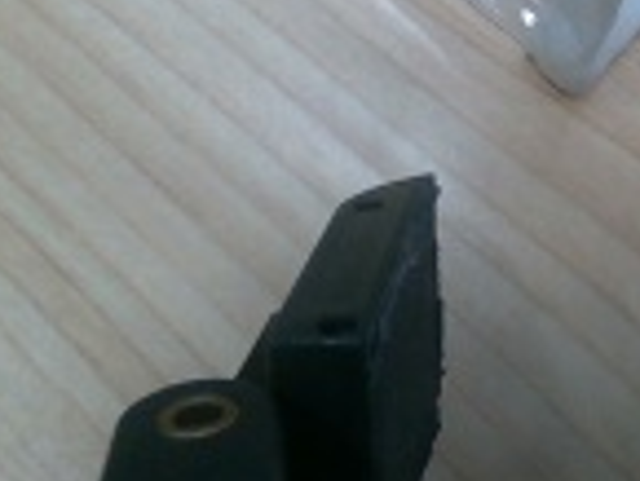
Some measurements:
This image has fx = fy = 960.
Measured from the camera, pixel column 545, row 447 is 11 cm away.
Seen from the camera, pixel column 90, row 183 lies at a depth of 13 cm.
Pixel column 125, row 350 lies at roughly 12 cm from the camera.
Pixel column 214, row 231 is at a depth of 12 cm.
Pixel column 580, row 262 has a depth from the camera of 12 cm.
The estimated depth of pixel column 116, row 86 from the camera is 13 cm.
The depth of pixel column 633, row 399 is 11 cm.
